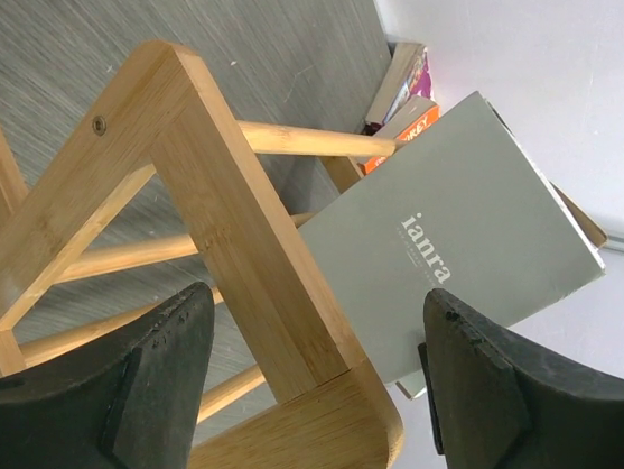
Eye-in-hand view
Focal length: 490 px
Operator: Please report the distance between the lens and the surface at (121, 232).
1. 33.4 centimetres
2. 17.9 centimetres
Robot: 1.
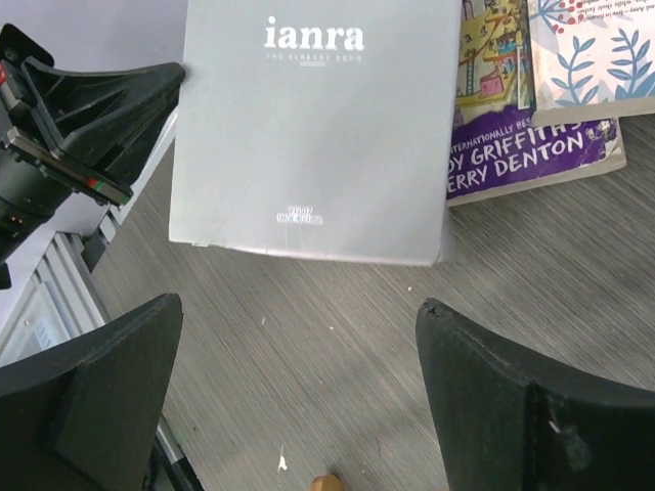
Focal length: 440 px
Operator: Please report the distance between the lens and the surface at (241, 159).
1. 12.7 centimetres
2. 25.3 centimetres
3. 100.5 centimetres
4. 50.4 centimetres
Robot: 2.
